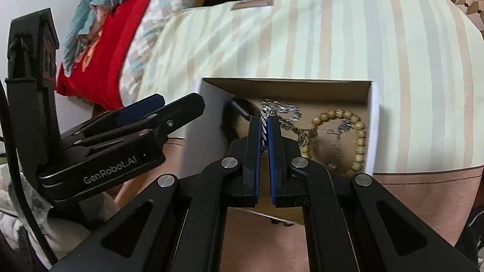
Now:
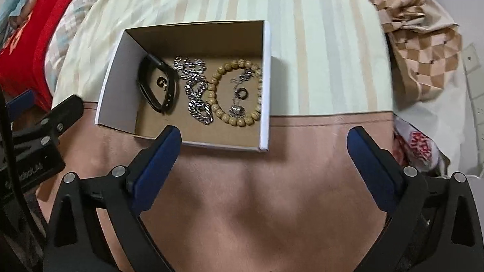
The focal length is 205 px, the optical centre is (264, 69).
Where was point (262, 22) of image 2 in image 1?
[369, 82]
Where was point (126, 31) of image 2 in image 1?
[205, 79]
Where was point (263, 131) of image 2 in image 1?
hidden
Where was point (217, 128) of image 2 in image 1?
hidden
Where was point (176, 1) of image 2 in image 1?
[259, 27]
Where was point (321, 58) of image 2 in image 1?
[426, 104]
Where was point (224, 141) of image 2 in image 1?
hidden
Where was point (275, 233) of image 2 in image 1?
out of view
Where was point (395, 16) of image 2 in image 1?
out of view
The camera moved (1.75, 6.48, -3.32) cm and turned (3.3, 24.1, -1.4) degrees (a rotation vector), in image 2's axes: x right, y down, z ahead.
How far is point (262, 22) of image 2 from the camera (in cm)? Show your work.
Match in image 1: (369, 82)
Lens distortion: too large to triangulate
Depth by eye ≈ 19.5 cm
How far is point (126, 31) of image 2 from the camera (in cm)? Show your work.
Match in image 1: (205, 79)
Lens distortion: too large to triangulate
Depth by eye ≈ 20.5 cm
